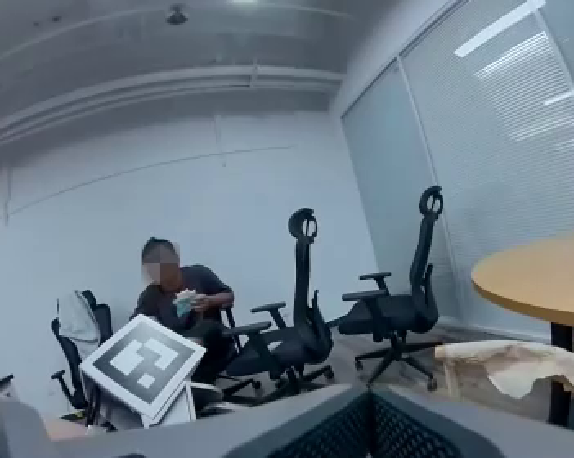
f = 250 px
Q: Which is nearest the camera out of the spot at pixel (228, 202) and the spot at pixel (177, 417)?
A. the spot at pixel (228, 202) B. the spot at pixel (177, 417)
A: B
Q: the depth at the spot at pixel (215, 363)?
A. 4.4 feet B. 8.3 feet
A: A
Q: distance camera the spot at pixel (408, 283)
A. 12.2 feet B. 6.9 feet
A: B
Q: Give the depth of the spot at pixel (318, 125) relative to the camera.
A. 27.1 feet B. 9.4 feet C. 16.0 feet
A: B
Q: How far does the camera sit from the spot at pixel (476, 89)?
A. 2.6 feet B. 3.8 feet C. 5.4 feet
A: B
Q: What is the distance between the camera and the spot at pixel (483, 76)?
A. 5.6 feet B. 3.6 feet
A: B
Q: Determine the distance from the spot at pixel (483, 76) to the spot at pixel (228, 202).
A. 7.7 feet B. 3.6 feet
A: A
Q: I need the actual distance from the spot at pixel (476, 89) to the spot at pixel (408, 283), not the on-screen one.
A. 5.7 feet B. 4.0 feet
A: A
